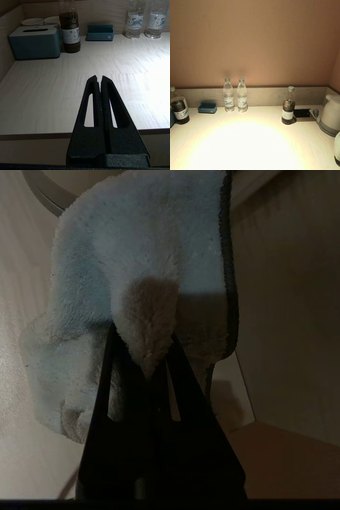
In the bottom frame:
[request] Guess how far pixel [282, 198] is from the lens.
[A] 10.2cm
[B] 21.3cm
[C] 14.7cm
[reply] B
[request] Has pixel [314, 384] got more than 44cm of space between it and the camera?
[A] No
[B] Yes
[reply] A
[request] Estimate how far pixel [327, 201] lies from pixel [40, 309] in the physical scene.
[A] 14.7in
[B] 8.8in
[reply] B
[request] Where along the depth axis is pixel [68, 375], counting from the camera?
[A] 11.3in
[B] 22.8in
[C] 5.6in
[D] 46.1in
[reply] C
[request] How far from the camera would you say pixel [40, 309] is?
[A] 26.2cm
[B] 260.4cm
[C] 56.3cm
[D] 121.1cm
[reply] A
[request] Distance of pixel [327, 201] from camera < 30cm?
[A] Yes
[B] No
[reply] A
